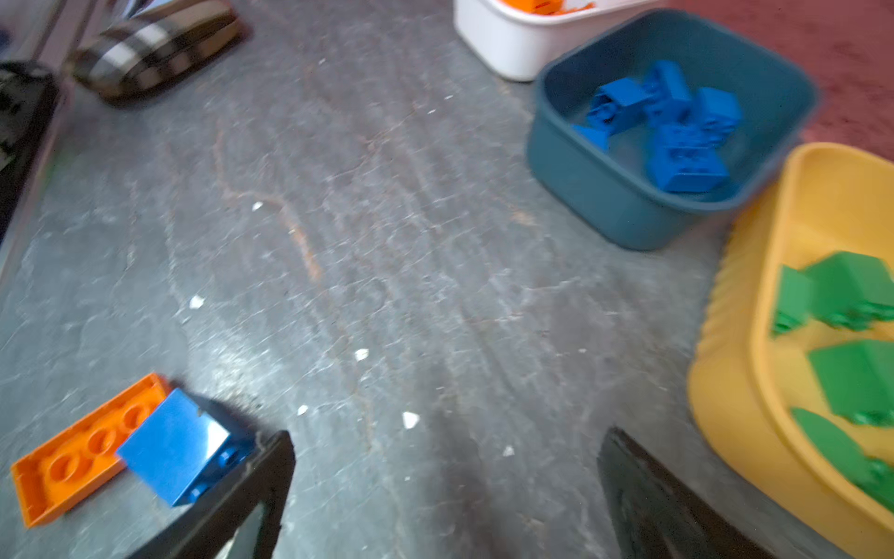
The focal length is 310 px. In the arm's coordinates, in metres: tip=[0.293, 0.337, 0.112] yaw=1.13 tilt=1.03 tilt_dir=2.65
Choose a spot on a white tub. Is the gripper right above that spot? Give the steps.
White tub: pixel (517, 39)
Going straight down, the gripper lands at: (424, 465)
Offset right in the picture ~ 0.081 m
Offset up in the picture ~ 0.334 m
Picture right, in the arm's axes = (cos(yaw), sin(yaw)) = (cos(1.13), sin(1.13)) = (0.427, 0.904)
Picture up, in the arm's axes = (-sin(yaw), cos(yaw)) = (-0.904, 0.427)
Move = offset right * picture right + offset up * picture up = 0.081 * (0.427, 0.904) + 0.334 * (-0.904, 0.427) = (-0.267, 0.216) m
Goal = tip + move = (0.293, 0.337) + (-0.267, 0.216) = (0.026, 0.553) m
Distance to move = sqrt((-0.267)**2 + 0.216**2) = 0.343 m
Lined up (within 0.02 m)? 0.343 >= 0.02, so no
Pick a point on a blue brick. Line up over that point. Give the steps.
Blue brick: pixel (619, 101)
Going straight down, the gripper lands at: (424, 465)
Offset right in the picture ~ 0.171 m
Offset up in the picture ~ 0.268 m
Picture right, in the arm's axes = (cos(yaw), sin(yaw)) = (cos(1.13), sin(1.13)) = (0.427, 0.904)
Picture up, in the arm's axes = (-sin(yaw), cos(yaw)) = (-0.904, 0.427)
Move = offset right * picture right + offset up * picture up = 0.171 * (0.427, 0.904) + 0.268 * (-0.904, 0.427) = (-0.169, 0.269) m
Goal = tip + move = (0.293, 0.337) + (-0.169, 0.269) = (0.124, 0.606) m
Distance to move = sqrt((-0.169)**2 + 0.269**2) = 0.318 m
Lined up before moving (within 0.02 m)? 0.318 >= 0.02, so no
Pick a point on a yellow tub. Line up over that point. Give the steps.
Yellow tub: pixel (749, 397)
Going straight down, the gripper lands at: (424, 465)
Offset right in the picture ~ 0.155 m
Offset up in the picture ~ 0.025 m
Picture right, in the arm's axes = (cos(yaw), sin(yaw)) = (cos(1.13), sin(1.13)) = (0.427, 0.904)
Picture up, in the arm's axes = (-sin(yaw), cos(yaw)) = (-0.904, 0.427)
Move = offset right * picture right + offset up * picture up = 0.155 * (0.427, 0.904) + 0.025 * (-0.904, 0.427) = (0.044, 0.151) m
Goal = tip + move = (0.293, 0.337) + (0.044, 0.151) = (0.337, 0.488) m
Distance to move = sqrt(0.044**2 + 0.151**2) = 0.157 m
Lined up before moving (within 0.02 m)? 0.157 >= 0.02, so no
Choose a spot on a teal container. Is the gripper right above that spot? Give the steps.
Teal container: pixel (600, 181)
Going straight down, the gripper lands at: (424, 465)
Offset right in the picture ~ 0.118 m
Offset up in the picture ~ 0.158 m
Picture right, in the arm's axes = (cos(yaw), sin(yaw)) = (cos(1.13), sin(1.13)) = (0.427, 0.904)
Picture up, in the arm's axes = (-sin(yaw), cos(yaw)) = (-0.904, 0.427)
Move = offset right * picture right + offset up * picture up = 0.118 * (0.427, 0.904) + 0.158 * (-0.904, 0.427) = (-0.092, 0.174) m
Goal = tip + move = (0.293, 0.337) + (-0.092, 0.174) = (0.201, 0.511) m
Distance to move = sqrt((-0.092)**2 + 0.174**2) = 0.197 m
Lined up (within 0.02 m)? 0.197 >= 0.02, so no
